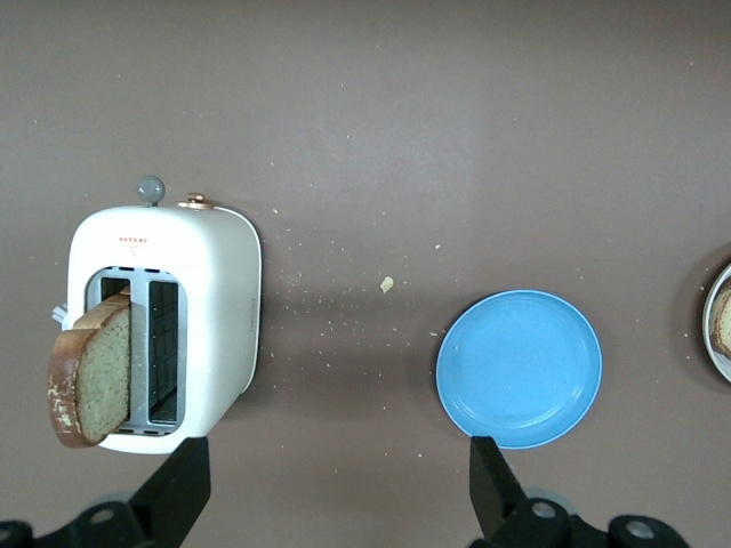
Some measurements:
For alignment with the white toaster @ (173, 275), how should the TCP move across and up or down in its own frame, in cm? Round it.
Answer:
16 cm left / 5 cm up
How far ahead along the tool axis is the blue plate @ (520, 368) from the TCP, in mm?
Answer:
372 mm
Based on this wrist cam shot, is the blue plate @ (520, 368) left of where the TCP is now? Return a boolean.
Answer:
false
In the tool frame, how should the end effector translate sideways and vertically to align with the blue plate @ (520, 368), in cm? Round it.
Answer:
19 cm right / 8 cm down
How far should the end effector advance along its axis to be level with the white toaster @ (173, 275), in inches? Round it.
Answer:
8 in
